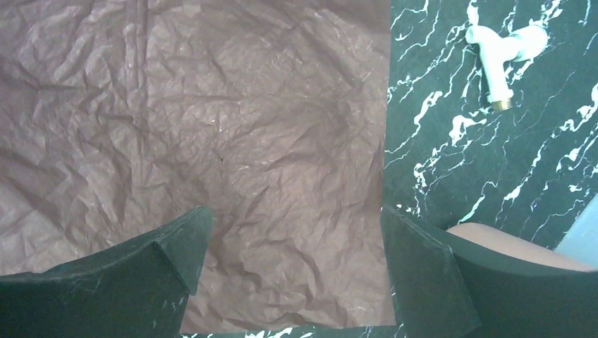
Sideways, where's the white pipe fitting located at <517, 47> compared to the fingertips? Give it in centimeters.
27.2 right

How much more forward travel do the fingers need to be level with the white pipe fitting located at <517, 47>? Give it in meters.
0.260

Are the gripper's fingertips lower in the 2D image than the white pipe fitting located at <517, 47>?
yes

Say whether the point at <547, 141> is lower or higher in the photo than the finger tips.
higher

